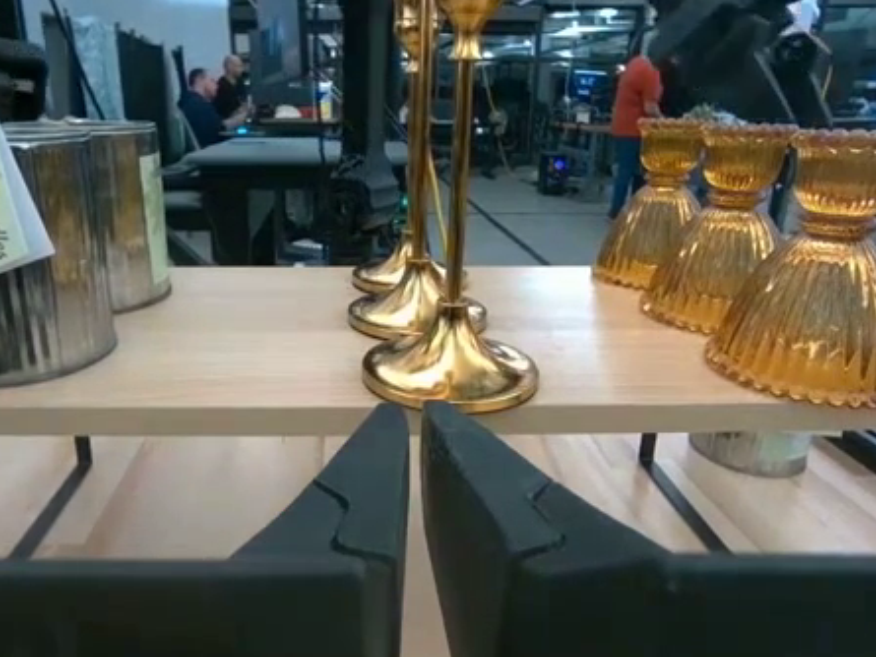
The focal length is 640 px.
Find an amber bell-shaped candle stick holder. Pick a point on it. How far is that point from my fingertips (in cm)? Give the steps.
Where the fingertips would meet: pixel (417, 425), depth ≈ 10.9 cm
Amber bell-shaped candle stick holder: pixel (813, 337), depth ≈ 23.5 cm
Forward = object depth - fingertip depth = 23.5 - 10.9 = 12.6 cm
Right of the fingertips ≈ 15.9 cm
Down from the fingertips ≈ -1.1 cm
Total distance = √(forward² + right² + down²) = √(12.6² + 15.9² + (-1.1)²) = 20.3 cm
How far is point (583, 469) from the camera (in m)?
0.453
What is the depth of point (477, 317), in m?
0.255
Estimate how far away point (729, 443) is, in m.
0.453
